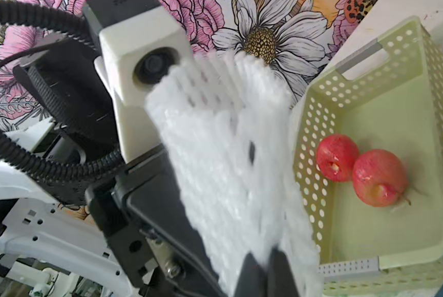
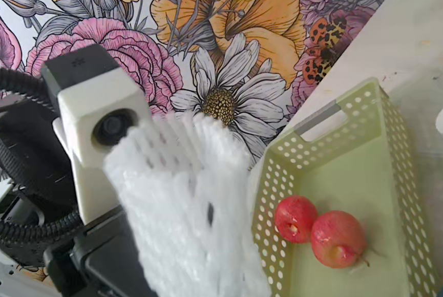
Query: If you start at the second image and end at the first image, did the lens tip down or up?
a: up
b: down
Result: b
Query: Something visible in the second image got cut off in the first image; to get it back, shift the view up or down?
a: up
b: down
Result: a
